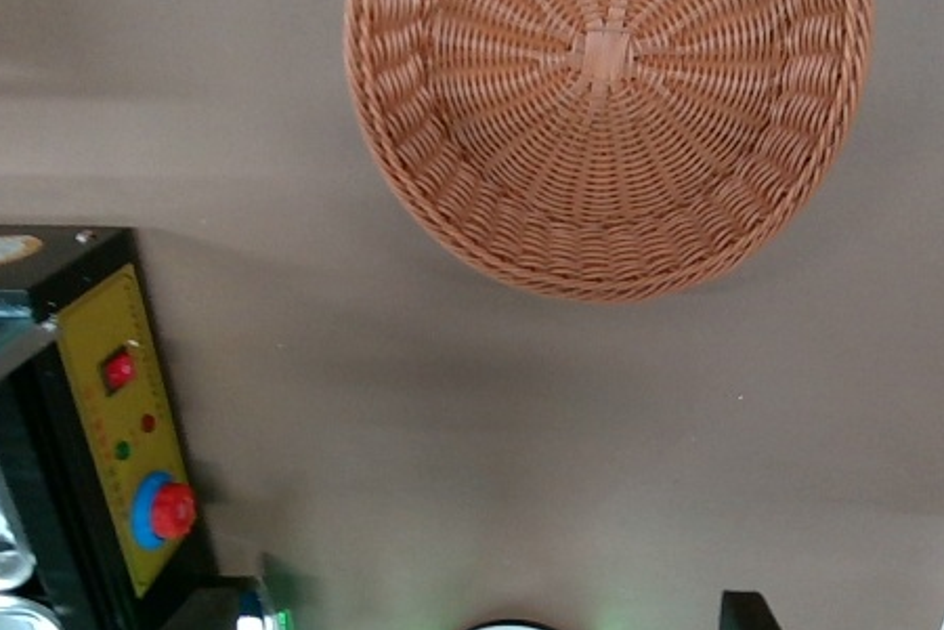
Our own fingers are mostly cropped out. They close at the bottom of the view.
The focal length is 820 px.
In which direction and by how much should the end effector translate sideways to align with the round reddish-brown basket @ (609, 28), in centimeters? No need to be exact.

Right by 5 cm.

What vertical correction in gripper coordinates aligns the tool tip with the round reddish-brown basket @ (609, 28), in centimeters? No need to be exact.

Up by 19 cm.

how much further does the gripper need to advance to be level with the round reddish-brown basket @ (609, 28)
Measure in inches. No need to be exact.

14 in.

